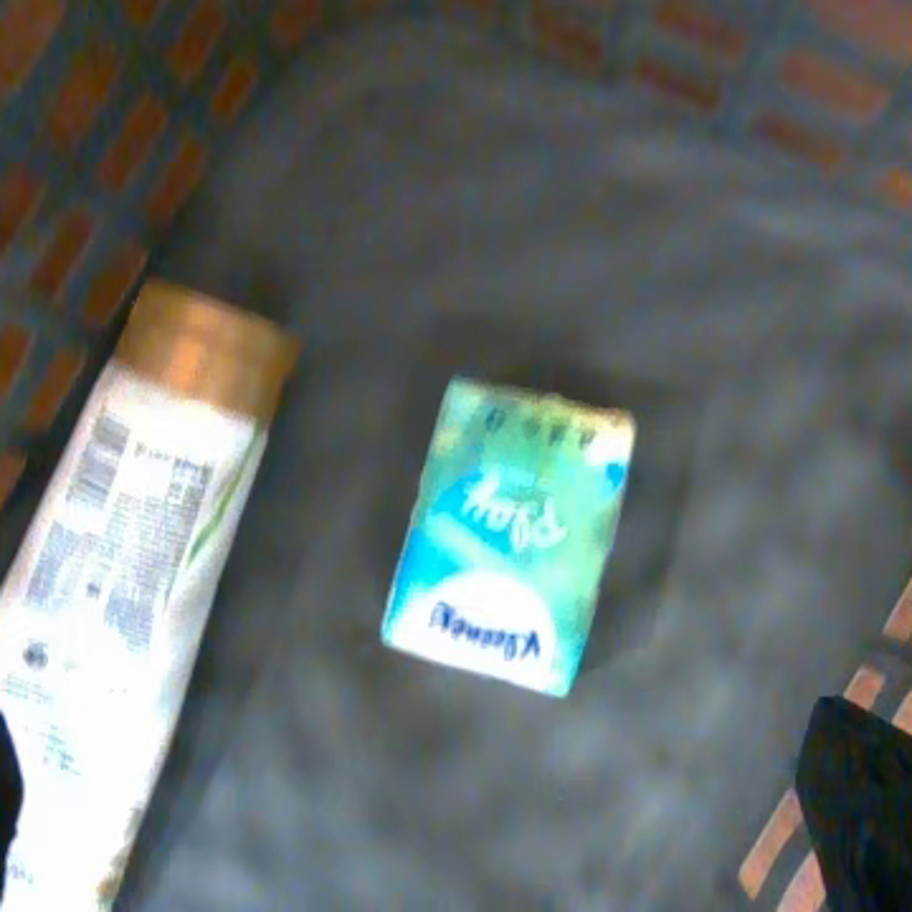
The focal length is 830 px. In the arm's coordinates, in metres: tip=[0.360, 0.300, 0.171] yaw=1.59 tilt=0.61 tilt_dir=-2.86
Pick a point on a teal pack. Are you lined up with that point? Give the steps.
Teal pack: pixel (507, 538)
Going straight down, the gripper lands at: (496, 649)
Gap right in the image ≈ 0.003 m
Gap up in the image ≈ 0.029 m
Image right, in the arm's axes = (cos(yaw), sin(yaw)) = (cos(1.59), sin(1.59)) = (-0.019, 1.000)
Image up, in the arm's axes = (-sin(yaw), cos(yaw)) = (-1.000, -0.019)
Move = gap right · image right + gap up · image up = 0.003 · (-0.019, 1.000) + 0.029 · (-1.000, -0.019) = (-0.029, 0.002) m
Goal = tip + move = (0.360, 0.300) + (-0.029, 0.002) = (0.331, 0.302) m
Distance to move = √((-0.029)² + 0.002²) = 0.029 m
Lined up (within 0.02 m)? 0.029 ≥ 0.02, so no
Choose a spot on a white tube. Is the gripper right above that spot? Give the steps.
White tube: pixel (122, 558)
Going straight down, the gripper lands at: (496, 649)
Gap right in the image ≈ -0.103 m
Gap up in the image ≈ 0.022 m
Image right, in the arm's axes = (cos(yaw), sin(yaw)) = (cos(1.59), sin(1.59)) = (-0.019, 1.000)
Image up, in the arm's axes = (-sin(yaw), cos(yaw)) = (-1.000, -0.019)
Move = gap right · image right + gap up · image up = -0.103 · (-0.019, 1.000) + 0.022 · (-1.000, -0.019) = (-0.020, -0.103) m
Goal = tip + move = (0.360, 0.300) + (-0.020, -0.103) = (0.340, 0.197) m
Distance to move = √((-0.020)² + (-0.103)²) = 0.105 m
Lined up (within 0.02 m)? 0.105 ≥ 0.02, so no
